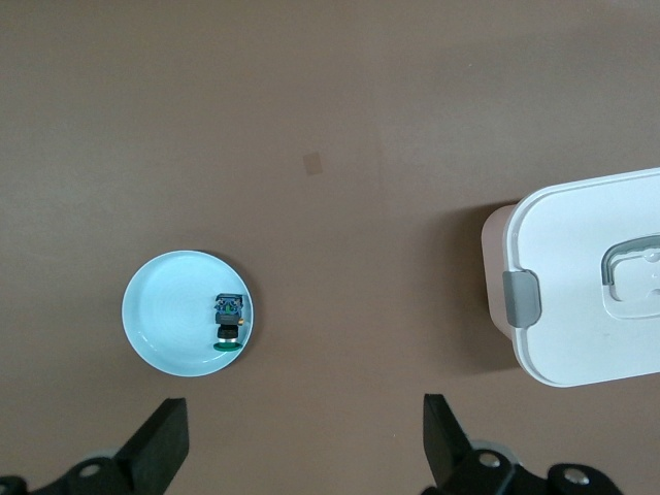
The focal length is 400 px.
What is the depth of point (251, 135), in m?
0.567
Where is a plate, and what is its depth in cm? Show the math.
Location: (168, 314)
Edge pixels: (122, 313), (253, 313)
Apparent span = 253 - 122 = 131 px
Actual span ≈ 18.5 cm
Depth = focal length * actual span / apparent span = 400 * 18.5 / 131 = 56.5 cm
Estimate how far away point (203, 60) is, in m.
0.553
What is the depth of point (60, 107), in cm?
55.1
